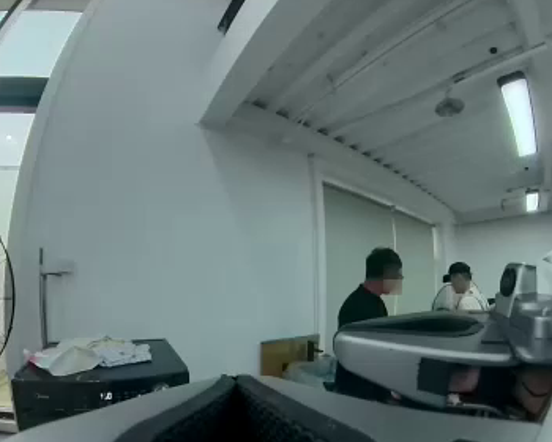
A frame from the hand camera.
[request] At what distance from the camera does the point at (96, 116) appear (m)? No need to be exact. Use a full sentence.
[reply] Looking through the camera, the point at (96, 116) is about 1.3 m away.
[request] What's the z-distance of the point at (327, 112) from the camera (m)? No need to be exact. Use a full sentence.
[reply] From the viewpoint of this photo, the point at (327, 112) is 2.2 m away.
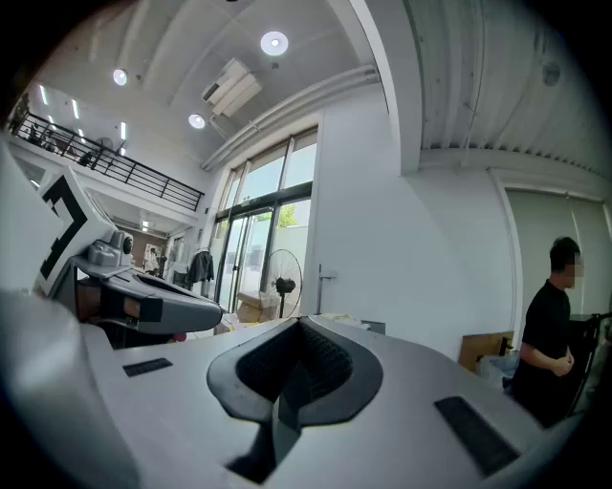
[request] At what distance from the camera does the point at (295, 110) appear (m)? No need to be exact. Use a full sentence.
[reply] Looking through the camera, the point at (295, 110) is about 2.4 m away.
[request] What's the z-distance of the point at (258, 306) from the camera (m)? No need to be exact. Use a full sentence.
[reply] From the viewpoint of this photo, the point at (258, 306) is 1.7 m away.
